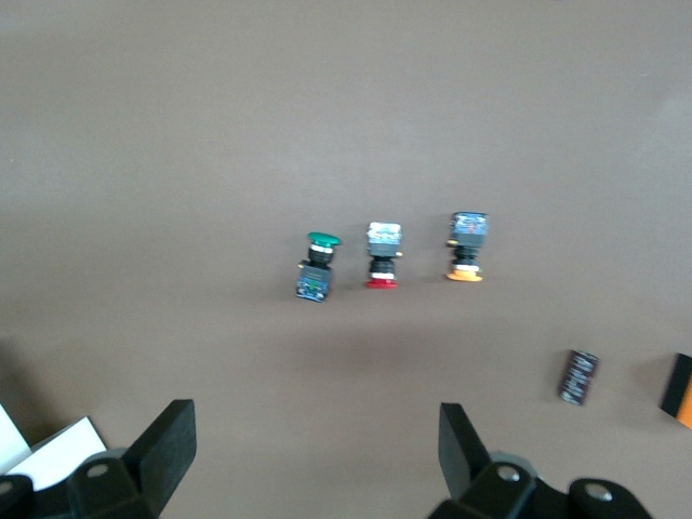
1. Can you tell how far the green cap is from the camera?
~48.7 cm
2. image from the wrist: is it up or down to get on the green cap
up
